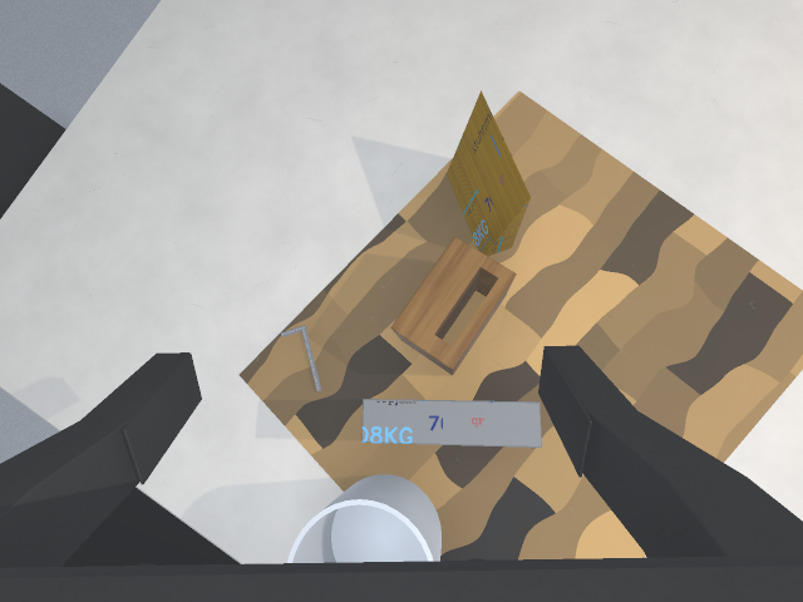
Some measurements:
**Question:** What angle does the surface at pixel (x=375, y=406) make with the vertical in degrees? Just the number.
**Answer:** 89

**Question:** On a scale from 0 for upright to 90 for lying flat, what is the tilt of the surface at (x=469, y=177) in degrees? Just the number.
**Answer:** 16

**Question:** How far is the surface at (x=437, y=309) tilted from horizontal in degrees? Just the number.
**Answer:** 0

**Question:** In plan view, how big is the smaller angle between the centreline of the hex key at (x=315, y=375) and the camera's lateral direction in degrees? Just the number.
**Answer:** 73

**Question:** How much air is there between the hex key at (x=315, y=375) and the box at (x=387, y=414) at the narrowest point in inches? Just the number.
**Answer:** 2.0

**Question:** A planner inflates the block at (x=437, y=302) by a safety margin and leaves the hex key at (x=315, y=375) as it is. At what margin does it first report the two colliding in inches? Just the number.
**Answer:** 2.9

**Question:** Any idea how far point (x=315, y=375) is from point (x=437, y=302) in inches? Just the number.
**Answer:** 5.0

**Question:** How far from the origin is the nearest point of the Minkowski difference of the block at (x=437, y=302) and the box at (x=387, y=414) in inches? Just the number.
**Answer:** 0.8

